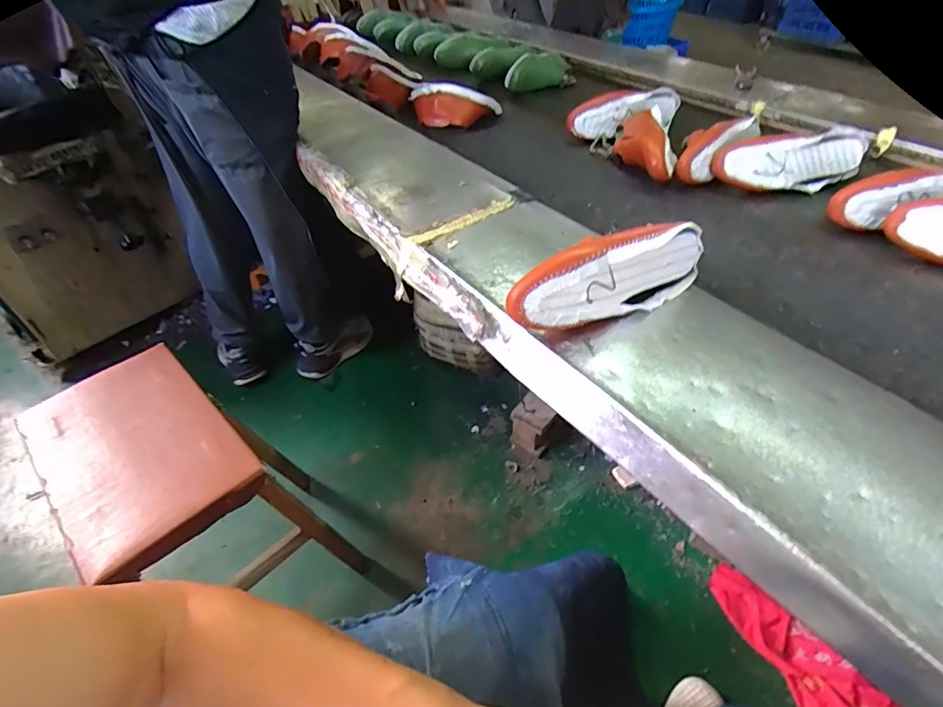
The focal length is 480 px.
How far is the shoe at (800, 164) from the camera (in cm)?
85.8
